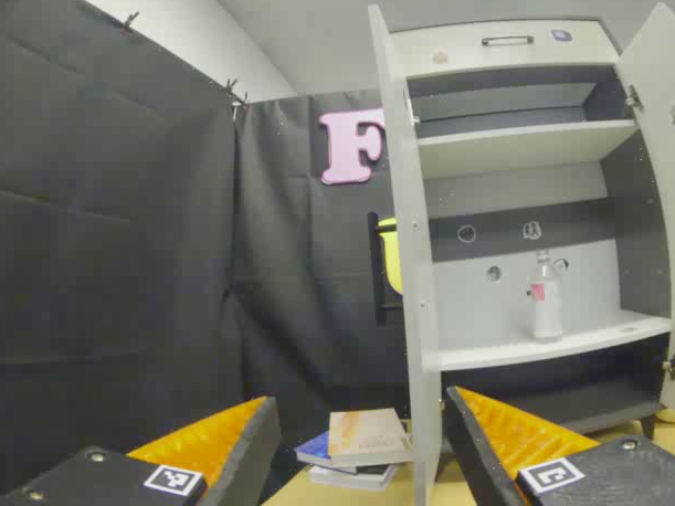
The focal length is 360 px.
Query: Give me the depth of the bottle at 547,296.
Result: 25.9 inches
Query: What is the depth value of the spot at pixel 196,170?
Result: 45.4 inches
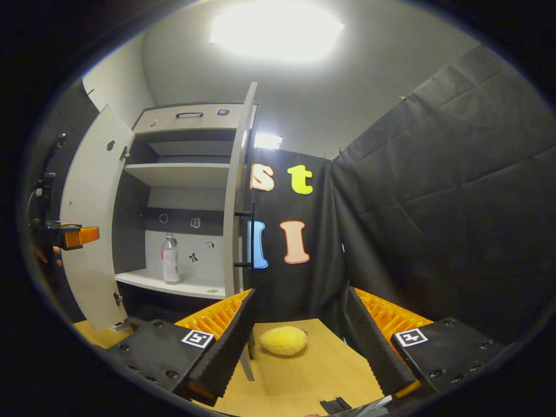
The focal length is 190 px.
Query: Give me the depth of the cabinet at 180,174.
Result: 25.6 inches
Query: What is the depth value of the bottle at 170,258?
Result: 21.8 inches
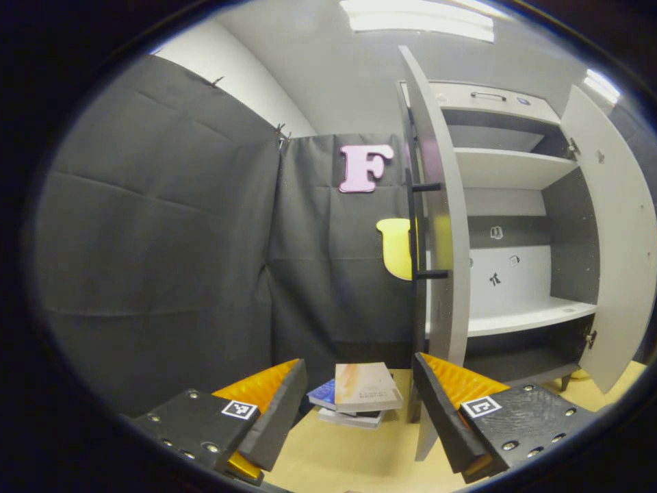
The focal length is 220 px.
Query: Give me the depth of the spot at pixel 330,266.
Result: 39.7 inches
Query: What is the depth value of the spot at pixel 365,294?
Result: 37.0 inches
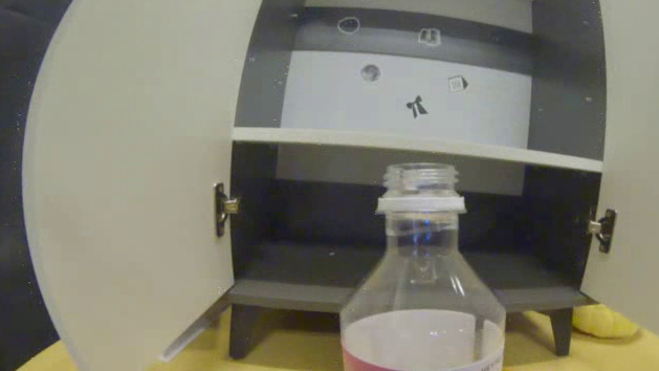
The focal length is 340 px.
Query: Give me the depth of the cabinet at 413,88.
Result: 24.6 inches
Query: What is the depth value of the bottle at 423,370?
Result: 3.3 inches
